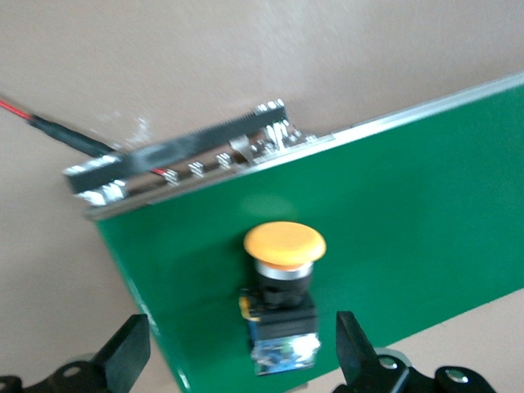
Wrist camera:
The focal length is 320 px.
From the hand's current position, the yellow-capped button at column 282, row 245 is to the right.
